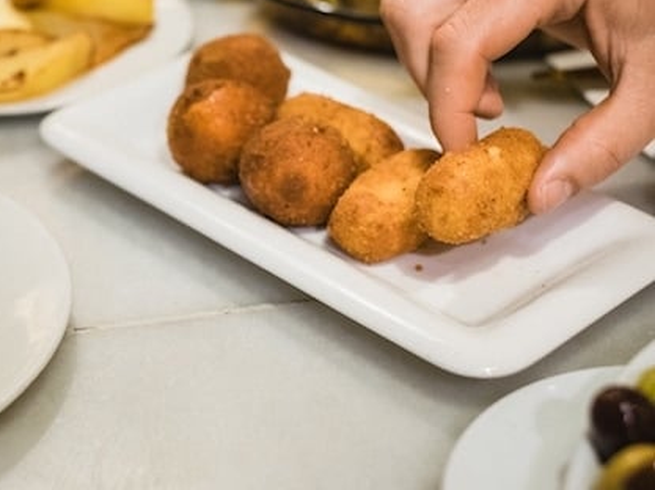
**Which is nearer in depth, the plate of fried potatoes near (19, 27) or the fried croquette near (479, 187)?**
the fried croquette

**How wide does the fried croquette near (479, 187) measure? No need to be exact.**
0.04 m

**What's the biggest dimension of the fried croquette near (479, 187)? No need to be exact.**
0.06 m

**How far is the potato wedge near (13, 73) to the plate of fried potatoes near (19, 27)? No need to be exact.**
0.04 m

